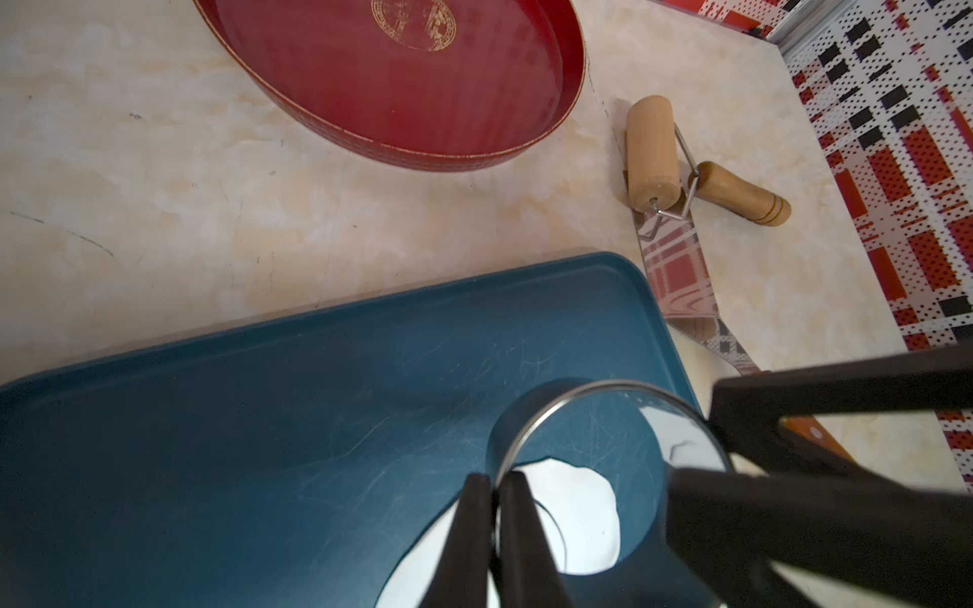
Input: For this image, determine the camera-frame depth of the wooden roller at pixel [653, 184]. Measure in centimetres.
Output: 28.1 centimetres
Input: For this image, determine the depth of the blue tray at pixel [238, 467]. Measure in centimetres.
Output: 16.6 centimetres
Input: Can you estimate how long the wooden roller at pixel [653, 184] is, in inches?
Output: 4.0 inches
